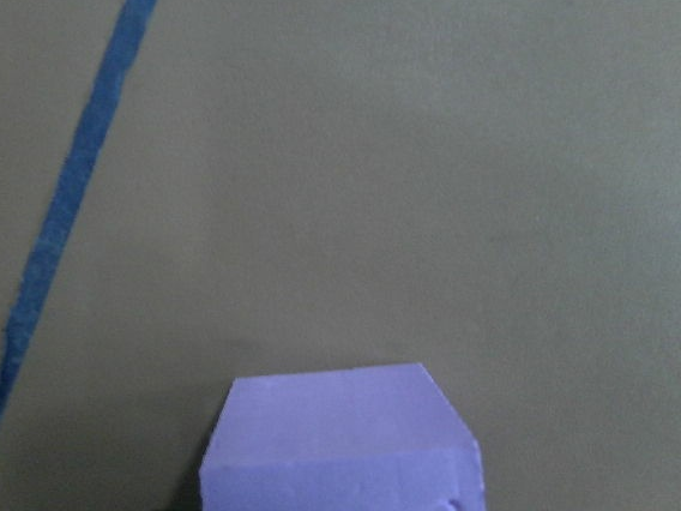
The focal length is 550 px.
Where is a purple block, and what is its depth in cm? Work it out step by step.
Pixel: (371, 438)
Opposite edges: (212, 437), (472, 437)
Size in pixels = 472 − 212 = 260 px
Real size ≈ 5.6 cm
Distance = focal length × real size / size in pixels = 550 × 5.6 / 260 = 11.8 cm
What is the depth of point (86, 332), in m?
0.178
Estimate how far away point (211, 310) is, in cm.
17.8
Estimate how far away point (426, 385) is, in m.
0.150
